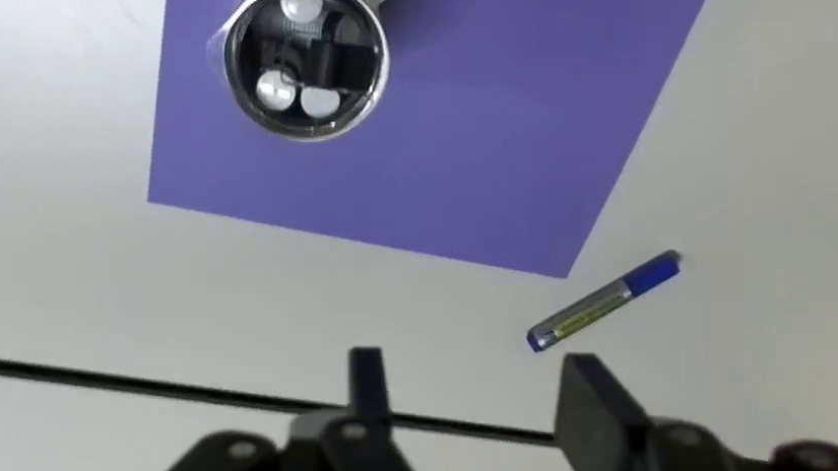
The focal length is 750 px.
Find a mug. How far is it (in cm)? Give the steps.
Position in the image: (299, 44)
Edges: (232, 13), (388, 51)
Span in the image = sqrt((388 - 232)**2 + (51 - 13)**2) = 161 px
Physical span ~ 8.0 cm
Depth = focal length * physical span / span in the image = 750 * 8.0 / 161 = 37.3 cm
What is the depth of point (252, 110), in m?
0.40
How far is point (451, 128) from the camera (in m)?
0.51
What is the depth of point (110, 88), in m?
0.48
